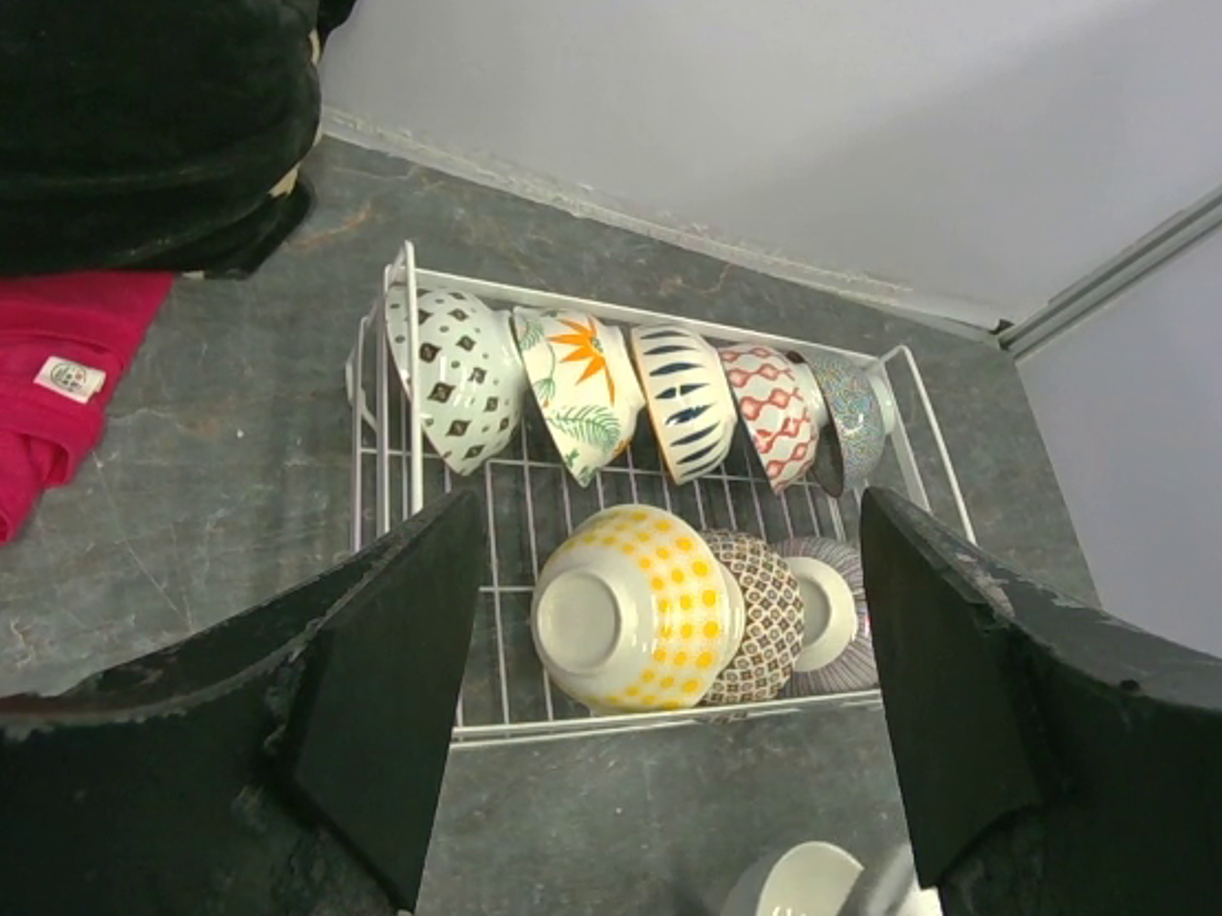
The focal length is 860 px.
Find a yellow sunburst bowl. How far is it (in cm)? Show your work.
Location: (635, 611)
Edge pixels: (563, 544), (707, 689)
Apparent span = √((707 - 563)² + (689 - 544)²) = 204 px
Actual span ≈ 10.9 cm
Distance from the camera = focal length × actual span / apparent span = 860 × 10.9 / 204 = 46.0 cm
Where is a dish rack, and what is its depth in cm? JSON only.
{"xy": [514, 703], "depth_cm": 51.8}
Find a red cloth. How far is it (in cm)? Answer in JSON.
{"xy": [38, 335], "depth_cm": 46.0}
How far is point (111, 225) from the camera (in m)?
0.44
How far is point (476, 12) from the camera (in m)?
0.59
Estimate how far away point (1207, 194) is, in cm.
88.1
